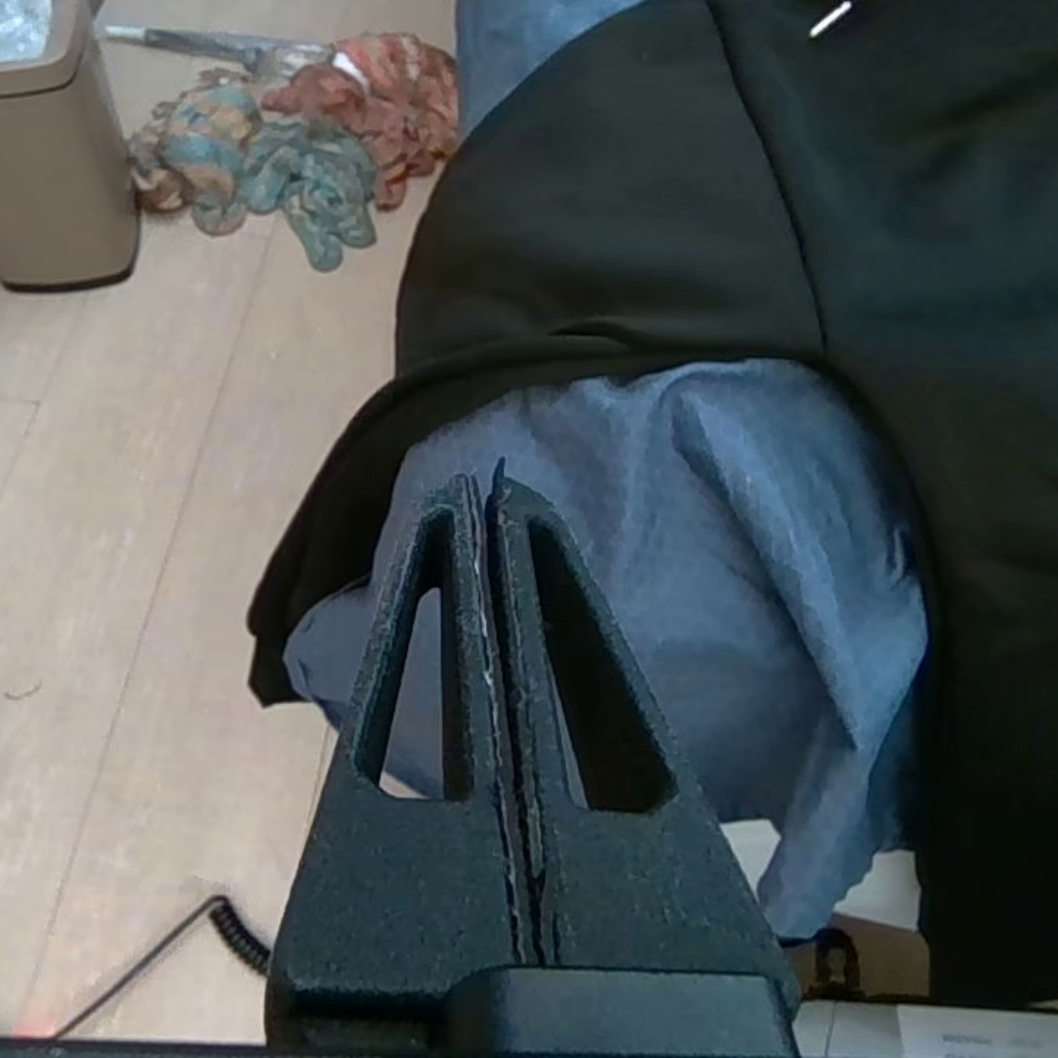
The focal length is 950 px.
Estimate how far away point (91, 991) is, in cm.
78.0
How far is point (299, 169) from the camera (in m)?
1.28
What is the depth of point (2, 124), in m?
1.02
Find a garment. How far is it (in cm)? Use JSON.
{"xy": [706, 468], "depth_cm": 33.3}
